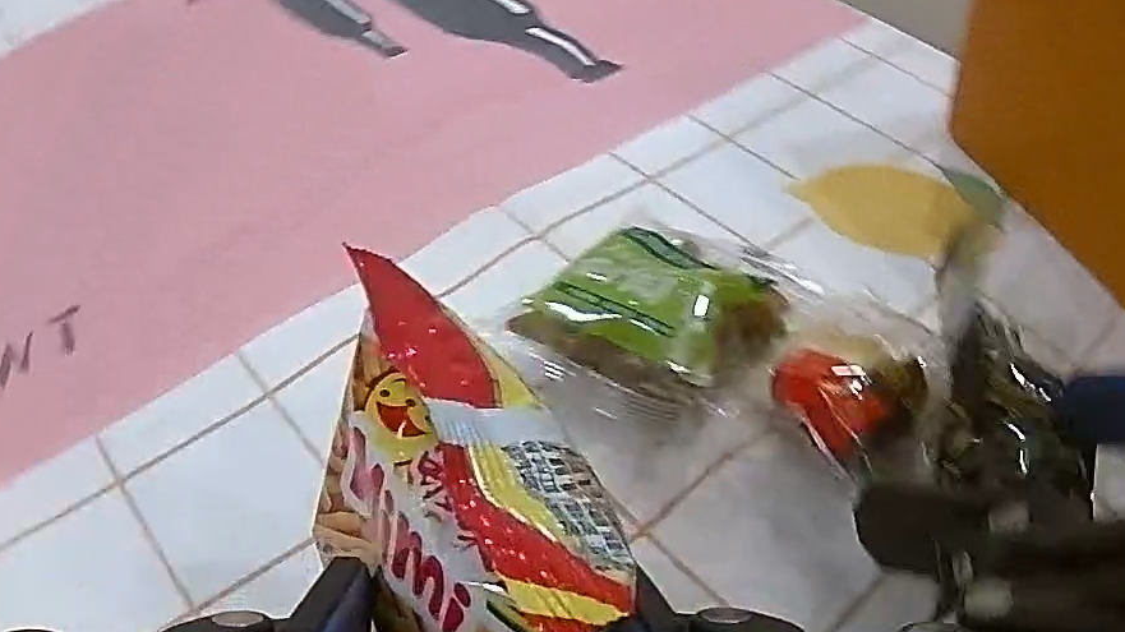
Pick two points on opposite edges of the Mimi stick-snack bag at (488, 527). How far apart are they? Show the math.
Physical span ≈ 3.5 cm
Endpoints: (374, 570), (599, 486)
Span in pixels = √((599 − 374)² + (570 − 486)²) = 240 px
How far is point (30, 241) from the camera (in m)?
0.328
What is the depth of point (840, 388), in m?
0.211
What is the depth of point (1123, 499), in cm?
21.5
